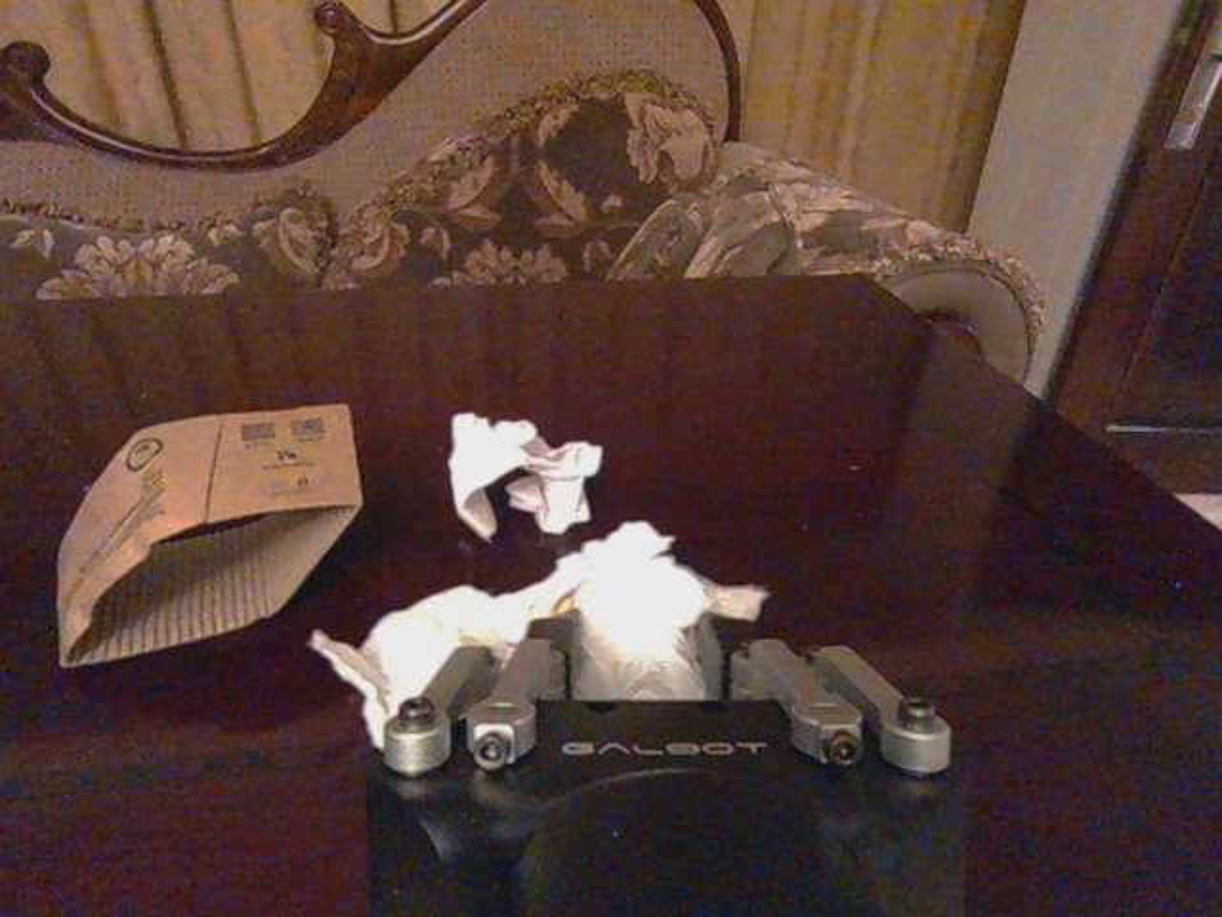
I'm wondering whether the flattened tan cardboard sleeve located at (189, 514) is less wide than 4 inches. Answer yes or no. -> yes
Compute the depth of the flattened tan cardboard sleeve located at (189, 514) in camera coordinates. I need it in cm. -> 20.8
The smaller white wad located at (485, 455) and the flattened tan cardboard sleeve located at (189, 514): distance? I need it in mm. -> 99
